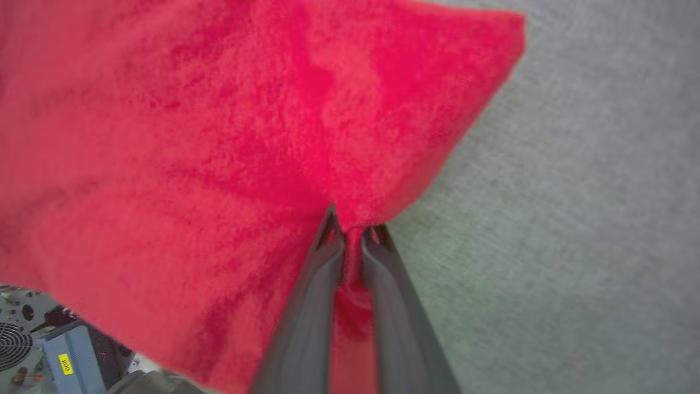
What's the distance from my viewpoint to pixel x=443, y=296?

10.9cm

What's the distance from my viewpoint to pixel x=542, y=350?

10.6cm

What's the distance from my viewpoint to pixel x=213, y=65?

10.8cm

What's the distance from my viewpoint to pixel x=525, y=266?

10.3cm

What's the distance from my viewpoint to pixel x=484, y=307?

10.7cm

